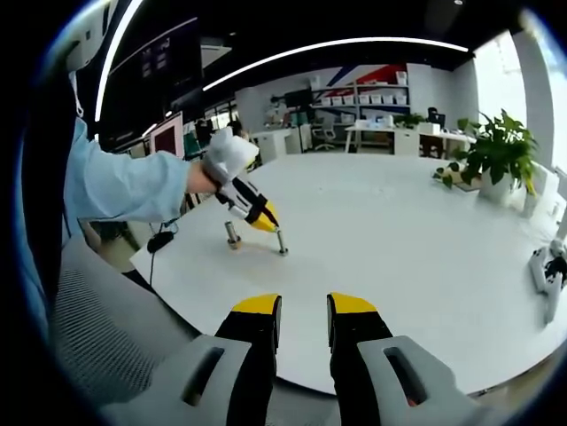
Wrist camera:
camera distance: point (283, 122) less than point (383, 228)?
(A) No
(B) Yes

A

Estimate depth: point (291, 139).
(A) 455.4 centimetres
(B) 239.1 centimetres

A

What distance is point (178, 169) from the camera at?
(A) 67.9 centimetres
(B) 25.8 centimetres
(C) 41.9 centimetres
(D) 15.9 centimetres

B

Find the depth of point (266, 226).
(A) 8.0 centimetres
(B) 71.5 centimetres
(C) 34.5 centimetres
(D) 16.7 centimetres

C

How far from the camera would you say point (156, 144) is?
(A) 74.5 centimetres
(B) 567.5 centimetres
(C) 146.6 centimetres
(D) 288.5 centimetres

A

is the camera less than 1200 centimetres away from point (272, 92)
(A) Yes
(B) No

A

